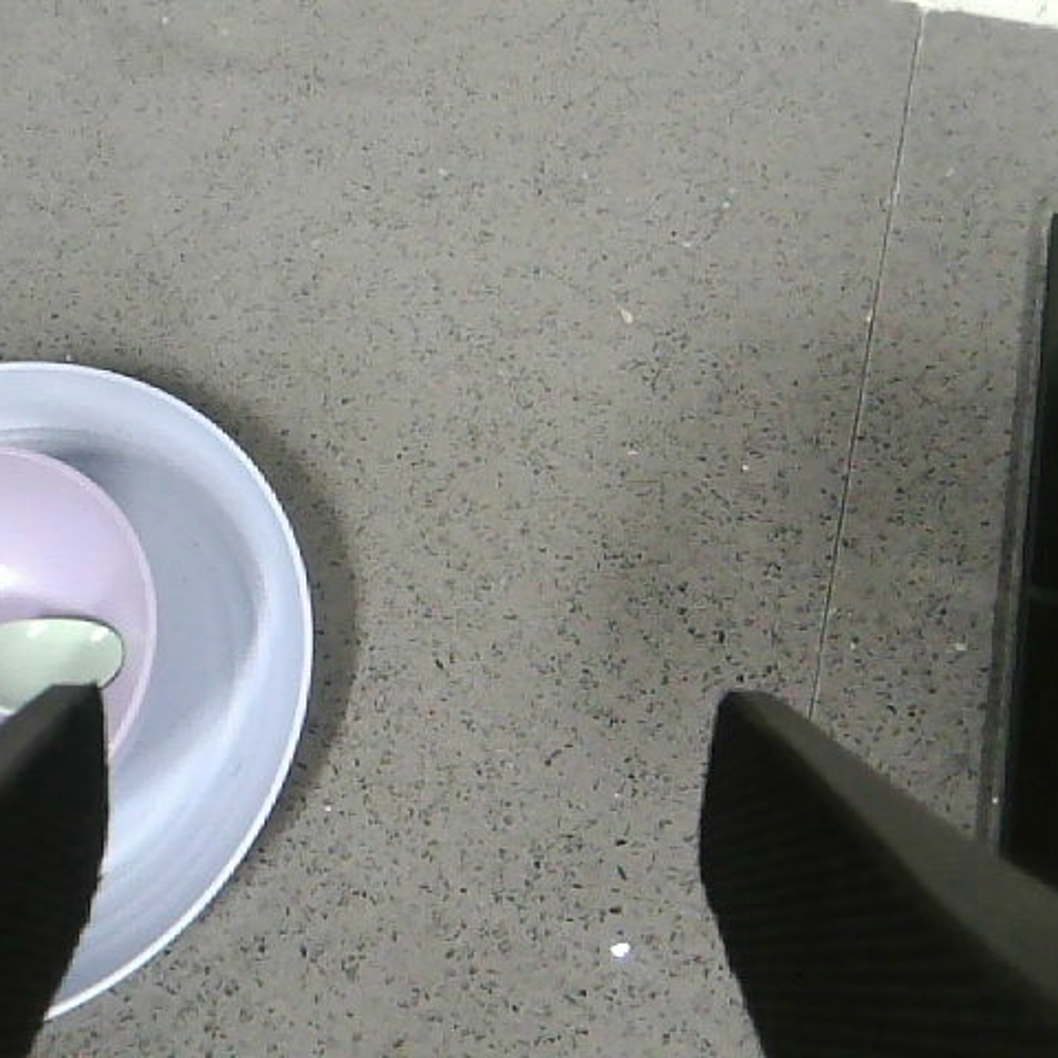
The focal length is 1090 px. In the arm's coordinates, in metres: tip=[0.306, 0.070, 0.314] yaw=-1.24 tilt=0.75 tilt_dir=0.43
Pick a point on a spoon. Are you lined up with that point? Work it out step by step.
Spoon: at (9, 662)
Going straight down, the gripper lands at: (465, 874)
Error right in the picture ~ -0.149 m
Error up in the picture ~ 0.063 m
Picture right, in the arm's axes = (cos(yaw), sin(yaw)) = (cos(-1.24), sin(-1.24)) = (0.325, -0.946)
Picture up, in the arm's axes = (-sin(yaw), cos(yaw)) = (0.946, 0.325)
Move = error right * picture right + error up * picture up = -0.149 * (0.325, -0.946) + 0.063 * (0.946, 0.325) = (0.011, 0.161) m
New position = tip + move = (0.306, 0.070) + (0.011, 0.161) = (0.317, 0.231) m
Length of the move = sqrt(0.011**2 + 0.161**2) = 0.161 m
Lined up (within 0.02 m)? 0.161 >= 0.02, so no
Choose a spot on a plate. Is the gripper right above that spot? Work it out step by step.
Plate: at (201, 765)
Going straight down, the gripper lands at: (465, 874)
Error right in the picture ~ -0.086 m
Error up in the picture ~ 0.032 m
Picture right, in the arm's axes = (cos(yaw), sin(yaw)) = (cos(-1.24), sin(-1.24)) = (0.325, -0.946)
Picture up, in the arm's axes = (-sin(yaw), cos(yaw)) = (0.946, 0.325)
Move = error right * picture right + error up * picture up = -0.086 * (0.325, -0.946) + 0.032 * (0.946, 0.325) = (0.002, 0.092) m
New position = tip + move = (0.306, 0.070) + (0.002, 0.092) = (0.308, 0.162) m
Length of the move = sqrt(0.002**2 + 0.092**2) = 0.092 m
Lined up (within 0.02 m)? 0.092 >= 0.02, so no
